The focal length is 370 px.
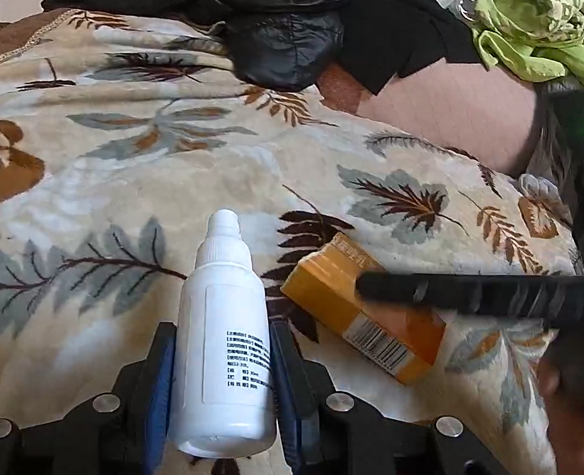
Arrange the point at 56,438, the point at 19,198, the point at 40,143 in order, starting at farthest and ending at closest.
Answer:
the point at 40,143 > the point at 19,198 > the point at 56,438

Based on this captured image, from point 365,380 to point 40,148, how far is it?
287mm

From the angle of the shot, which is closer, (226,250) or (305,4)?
(226,250)

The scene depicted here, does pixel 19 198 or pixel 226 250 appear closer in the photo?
pixel 226 250

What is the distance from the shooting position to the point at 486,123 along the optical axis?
601 millimetres

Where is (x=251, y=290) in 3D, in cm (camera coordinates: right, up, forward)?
(-1.3, -1.7, 11.6)

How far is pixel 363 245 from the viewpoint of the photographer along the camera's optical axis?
0.942ft

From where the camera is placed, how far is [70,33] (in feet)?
1.262

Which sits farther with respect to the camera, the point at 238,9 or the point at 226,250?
the point at 238,9

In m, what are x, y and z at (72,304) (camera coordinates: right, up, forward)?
(-0.105, -0.033, 0.153)

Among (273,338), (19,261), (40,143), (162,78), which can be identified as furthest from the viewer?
(162,78)

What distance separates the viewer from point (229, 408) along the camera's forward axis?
0.273 ft

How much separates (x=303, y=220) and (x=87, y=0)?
0.502m

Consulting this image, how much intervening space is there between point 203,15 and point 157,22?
68 millimetres

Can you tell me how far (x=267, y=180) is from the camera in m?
0.294

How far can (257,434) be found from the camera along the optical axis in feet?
0.276

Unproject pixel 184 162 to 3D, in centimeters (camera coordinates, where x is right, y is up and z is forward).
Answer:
(-7.3, 5.2, 23.9)

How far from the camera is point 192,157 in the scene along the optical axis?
0.244m

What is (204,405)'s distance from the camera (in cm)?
8.3

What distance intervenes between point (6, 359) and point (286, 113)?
0.381 metres

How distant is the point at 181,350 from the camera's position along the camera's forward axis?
3.81 inches

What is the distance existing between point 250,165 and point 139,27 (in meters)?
0.342

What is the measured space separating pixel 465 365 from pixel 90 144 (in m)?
0.338
